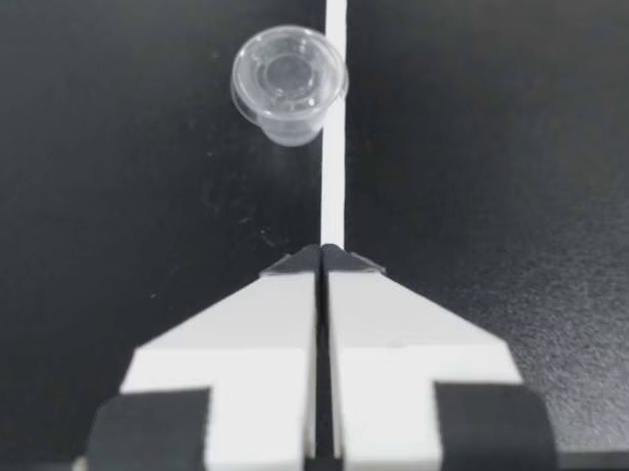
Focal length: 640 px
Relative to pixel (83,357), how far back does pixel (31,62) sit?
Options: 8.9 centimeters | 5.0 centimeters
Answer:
5.0 centimeters
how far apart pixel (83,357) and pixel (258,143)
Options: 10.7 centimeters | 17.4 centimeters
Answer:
10.7 centimeters
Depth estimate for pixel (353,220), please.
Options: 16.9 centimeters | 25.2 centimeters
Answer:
25.2 centimeters
